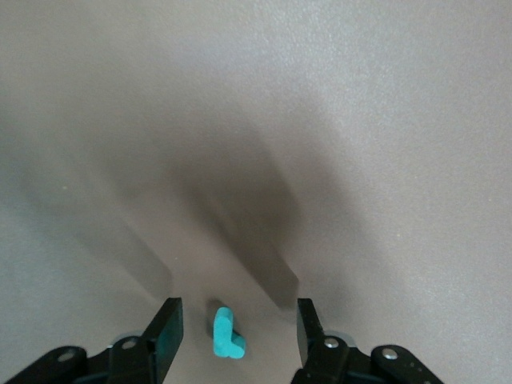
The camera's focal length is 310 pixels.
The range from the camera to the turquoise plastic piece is 0.16 m.
